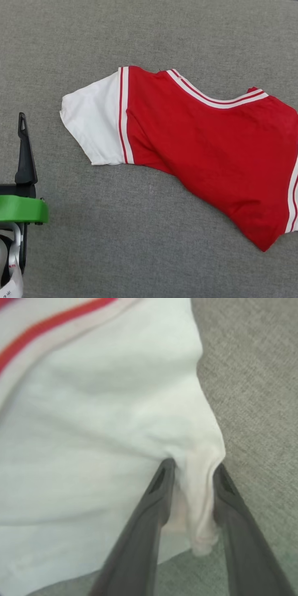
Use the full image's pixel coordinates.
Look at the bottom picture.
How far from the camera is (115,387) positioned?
9.1cm

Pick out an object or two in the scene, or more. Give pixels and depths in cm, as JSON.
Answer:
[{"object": "white sleeve", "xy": [85, 422], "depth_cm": 9.4}]

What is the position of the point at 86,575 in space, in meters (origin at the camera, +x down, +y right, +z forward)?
(0.062, -0.030, 0.103)

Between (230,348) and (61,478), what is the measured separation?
9.7 cm

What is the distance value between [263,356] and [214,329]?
0.084ft

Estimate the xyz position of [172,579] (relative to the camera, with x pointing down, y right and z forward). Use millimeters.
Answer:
(65, 11, 98)

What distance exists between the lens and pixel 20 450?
101mm

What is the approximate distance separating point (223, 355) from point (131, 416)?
0.050 meters

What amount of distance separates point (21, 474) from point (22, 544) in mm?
35

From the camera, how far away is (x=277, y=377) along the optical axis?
0.084 meters

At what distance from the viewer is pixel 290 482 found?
0.084 meters

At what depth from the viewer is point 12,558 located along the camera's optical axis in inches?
4.26

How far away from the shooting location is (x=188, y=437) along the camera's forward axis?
0.088 meters

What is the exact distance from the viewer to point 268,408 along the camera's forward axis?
0.085m

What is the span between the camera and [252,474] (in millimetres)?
87
